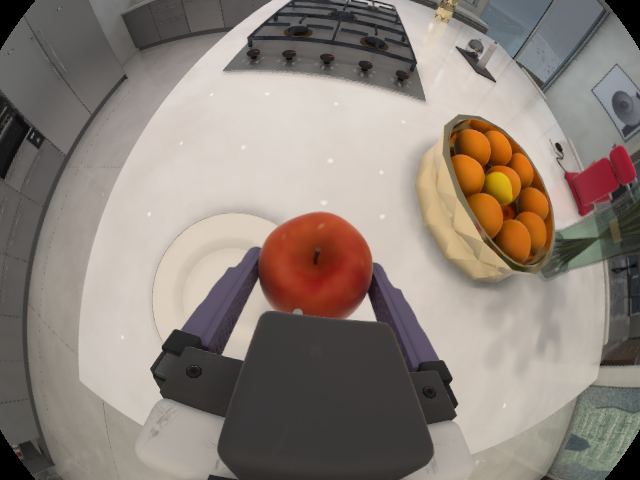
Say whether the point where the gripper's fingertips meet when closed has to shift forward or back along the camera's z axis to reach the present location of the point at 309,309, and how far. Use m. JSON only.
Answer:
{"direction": "back", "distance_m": 0.052}

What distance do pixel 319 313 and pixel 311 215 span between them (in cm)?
5.9

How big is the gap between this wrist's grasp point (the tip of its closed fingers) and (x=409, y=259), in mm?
238

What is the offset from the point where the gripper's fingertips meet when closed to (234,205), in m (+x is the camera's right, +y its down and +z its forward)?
(-0.139, -0.076, 0.185)

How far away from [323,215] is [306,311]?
58 millimetres

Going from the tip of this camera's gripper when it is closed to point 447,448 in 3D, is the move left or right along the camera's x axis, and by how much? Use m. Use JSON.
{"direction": "right", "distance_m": 0.034}

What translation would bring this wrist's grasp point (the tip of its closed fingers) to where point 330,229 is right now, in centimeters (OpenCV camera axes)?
(1.0, -2.5, -3.8)

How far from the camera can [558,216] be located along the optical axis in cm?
43.5

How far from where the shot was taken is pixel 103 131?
4.748ft

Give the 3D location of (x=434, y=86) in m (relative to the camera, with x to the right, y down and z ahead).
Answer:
(0.351, -0.471, 0.512)

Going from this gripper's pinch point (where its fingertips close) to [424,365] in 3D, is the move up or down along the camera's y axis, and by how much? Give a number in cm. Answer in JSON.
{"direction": "down", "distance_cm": 3.0}

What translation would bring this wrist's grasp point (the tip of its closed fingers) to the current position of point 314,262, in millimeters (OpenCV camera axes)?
(0, -6, -36)

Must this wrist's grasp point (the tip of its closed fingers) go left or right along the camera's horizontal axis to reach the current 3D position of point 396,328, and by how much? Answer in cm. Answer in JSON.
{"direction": "right", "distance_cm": 3.9}

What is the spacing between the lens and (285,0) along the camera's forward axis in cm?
70.8

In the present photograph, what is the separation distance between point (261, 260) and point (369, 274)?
66 mm

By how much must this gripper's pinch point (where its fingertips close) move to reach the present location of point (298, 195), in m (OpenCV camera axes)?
(-0.032, -0.093, 0.198)

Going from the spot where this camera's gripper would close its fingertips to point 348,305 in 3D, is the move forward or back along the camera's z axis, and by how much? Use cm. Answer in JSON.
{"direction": "back", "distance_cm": 4.6}

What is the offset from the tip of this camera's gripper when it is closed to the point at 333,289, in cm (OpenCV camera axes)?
(1.1, 0.7, -5.2)

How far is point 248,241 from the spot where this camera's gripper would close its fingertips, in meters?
0.187

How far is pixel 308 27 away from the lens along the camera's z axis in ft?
1.838
